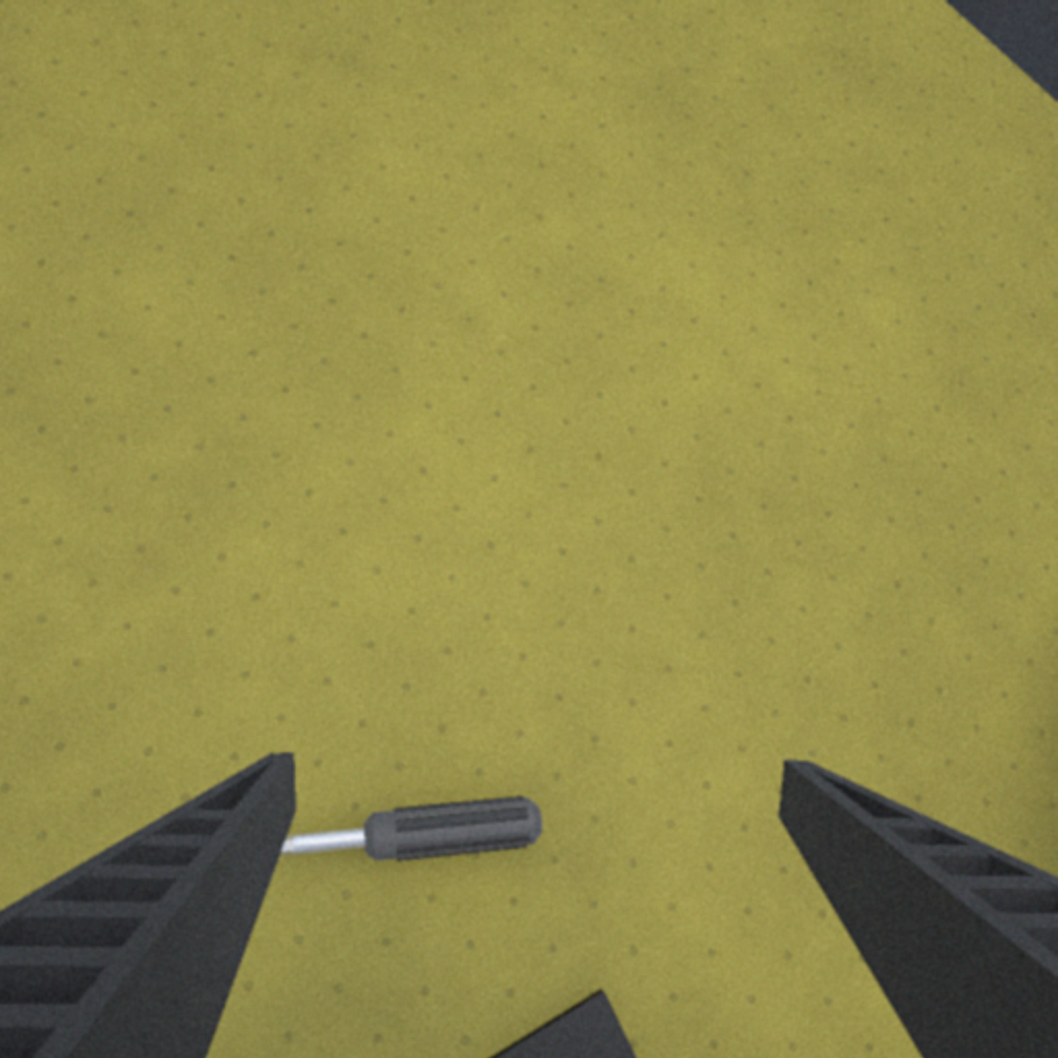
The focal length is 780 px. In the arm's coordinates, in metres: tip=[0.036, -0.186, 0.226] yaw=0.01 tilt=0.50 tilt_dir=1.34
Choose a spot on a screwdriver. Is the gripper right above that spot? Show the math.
Screwdriver: at (432, 831)
Where the gripper would land: (439, 792)
Offset right in the image ≈ -0.003 m
Offset up in the image ≈ -0.013 m
Image right, in the arm's axes = (cos(yaw), sin(yaw)) = (cos(0.01), sin(0.01)) = (1.000, 0.010)
Image up, in the arm's axes = (-sin(yaw), cos(yaw)) = (-0.010, 1.000)
Move = offset right × image right + offset up × image up = -0.003 × (1.000, 0.010) + (-0.013) × (-0.010, 1.000) = (-0.003, -0.013) m
Target = tip + move = (0.036, -0.186) + (-0.003, -0.013) = (0.033, -0.199) m
Distance to move = √((-0.003)² + (-0.013)²) = 0.013 m
Lined up (within 0.02 m)? 0.013 < 0.02, so yes
